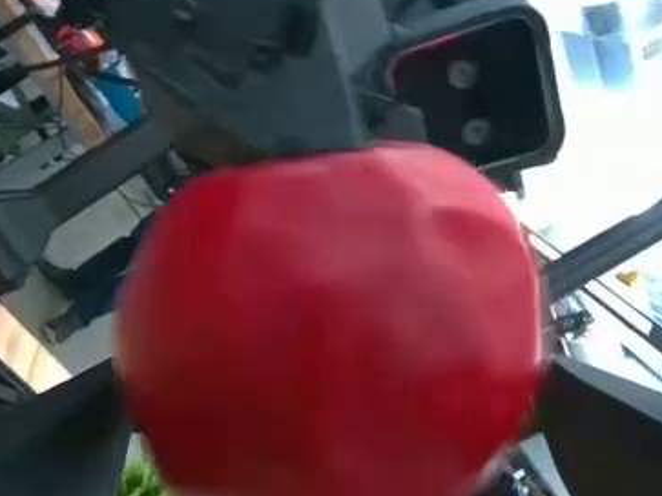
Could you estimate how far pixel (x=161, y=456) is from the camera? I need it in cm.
8.7 cm.

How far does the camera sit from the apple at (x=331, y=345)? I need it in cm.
7.6 cm.

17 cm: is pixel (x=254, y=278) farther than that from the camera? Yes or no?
No.

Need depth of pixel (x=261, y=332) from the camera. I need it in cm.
7.7 cm.

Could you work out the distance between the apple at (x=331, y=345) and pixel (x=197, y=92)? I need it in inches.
2.5 in.

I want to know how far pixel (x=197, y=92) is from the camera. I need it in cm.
11.7 cm.

